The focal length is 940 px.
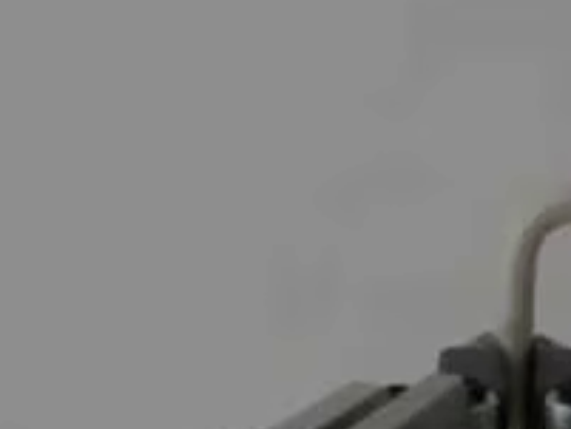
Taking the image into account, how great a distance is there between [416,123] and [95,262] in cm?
20.3

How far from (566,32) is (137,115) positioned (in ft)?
0.825

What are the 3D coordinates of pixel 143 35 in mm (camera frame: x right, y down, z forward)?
(-79, -104, 555)

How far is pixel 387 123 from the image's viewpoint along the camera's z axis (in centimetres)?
52.9

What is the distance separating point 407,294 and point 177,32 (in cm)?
19.9

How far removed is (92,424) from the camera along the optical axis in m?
0.582

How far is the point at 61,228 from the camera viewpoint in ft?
1.893

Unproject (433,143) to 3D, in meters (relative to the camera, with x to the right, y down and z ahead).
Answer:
(0.085, -0.040, 0.525)

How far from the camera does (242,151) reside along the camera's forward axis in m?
0.550

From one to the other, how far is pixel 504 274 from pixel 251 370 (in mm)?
156

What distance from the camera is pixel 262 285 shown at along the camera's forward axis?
0.554m

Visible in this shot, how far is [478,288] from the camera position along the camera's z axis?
525 millimetres

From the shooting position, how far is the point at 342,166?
0.538m

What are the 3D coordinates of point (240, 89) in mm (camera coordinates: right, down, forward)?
(-24, -72, 546)

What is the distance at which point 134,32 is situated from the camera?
55.6 centimetres

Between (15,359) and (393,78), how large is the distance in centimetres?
27.5

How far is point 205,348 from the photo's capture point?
56.5cm

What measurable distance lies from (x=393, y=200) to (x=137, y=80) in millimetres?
163
